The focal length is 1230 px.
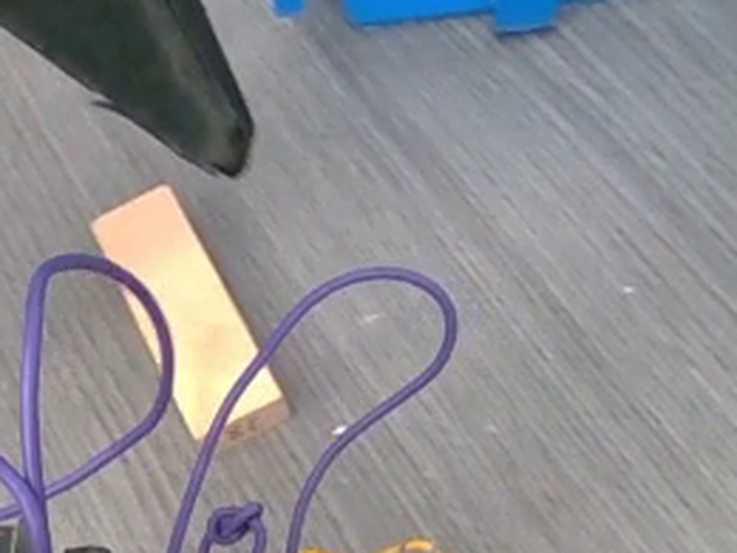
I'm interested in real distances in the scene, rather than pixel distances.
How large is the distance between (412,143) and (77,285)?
0.100 meters

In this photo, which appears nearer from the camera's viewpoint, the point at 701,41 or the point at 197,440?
the point at 197,440

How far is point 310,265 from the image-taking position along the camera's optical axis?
0.340 metres

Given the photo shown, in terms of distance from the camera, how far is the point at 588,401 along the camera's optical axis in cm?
31.3

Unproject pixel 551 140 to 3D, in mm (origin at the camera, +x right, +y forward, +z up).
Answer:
(46, 352, 35)

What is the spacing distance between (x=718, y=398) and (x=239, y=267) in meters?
0.123

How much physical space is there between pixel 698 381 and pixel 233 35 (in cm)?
16.8

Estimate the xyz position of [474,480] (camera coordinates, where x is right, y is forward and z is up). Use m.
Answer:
(0.024, 0.305, -0.049)

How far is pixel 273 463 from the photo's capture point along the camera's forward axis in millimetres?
311

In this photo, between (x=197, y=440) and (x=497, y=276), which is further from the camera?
(x=497, y=276)

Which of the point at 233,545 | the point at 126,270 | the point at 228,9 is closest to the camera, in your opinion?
the point at 233,545

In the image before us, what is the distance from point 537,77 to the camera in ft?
1.188

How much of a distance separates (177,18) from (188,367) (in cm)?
12.6

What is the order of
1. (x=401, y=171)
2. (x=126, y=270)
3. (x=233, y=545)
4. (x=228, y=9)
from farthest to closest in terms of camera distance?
(x=228, y=9) → (x=401, y=171) → (x=126, y=270) → (x=233, y=545)

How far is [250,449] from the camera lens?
0.314 metres

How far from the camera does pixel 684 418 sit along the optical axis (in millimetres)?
308

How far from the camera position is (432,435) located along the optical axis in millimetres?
312

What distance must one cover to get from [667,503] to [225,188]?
0.144 m

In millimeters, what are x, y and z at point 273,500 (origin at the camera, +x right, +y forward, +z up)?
(-24, 306, -56)

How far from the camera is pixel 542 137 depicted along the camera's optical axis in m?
0.353

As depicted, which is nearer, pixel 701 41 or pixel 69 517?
pixel 69 517

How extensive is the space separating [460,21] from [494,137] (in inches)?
1.66

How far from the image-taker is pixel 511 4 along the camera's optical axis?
0.359 meters
